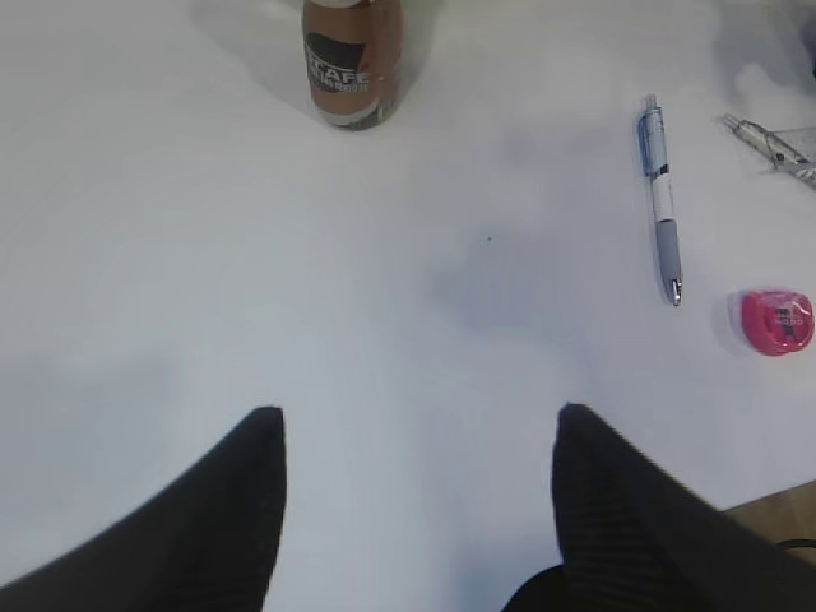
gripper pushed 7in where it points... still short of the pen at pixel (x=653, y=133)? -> Yes
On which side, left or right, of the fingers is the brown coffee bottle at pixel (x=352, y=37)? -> Left
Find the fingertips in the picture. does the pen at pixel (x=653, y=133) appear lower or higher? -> Higher
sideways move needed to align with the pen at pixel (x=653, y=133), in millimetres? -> 159mm right
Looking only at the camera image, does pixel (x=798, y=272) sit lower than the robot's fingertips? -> No
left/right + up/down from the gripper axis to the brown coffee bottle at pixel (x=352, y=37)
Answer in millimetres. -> 33mm left, then 76mm up
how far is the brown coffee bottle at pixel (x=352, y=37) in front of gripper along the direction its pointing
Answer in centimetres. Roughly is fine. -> 25cm
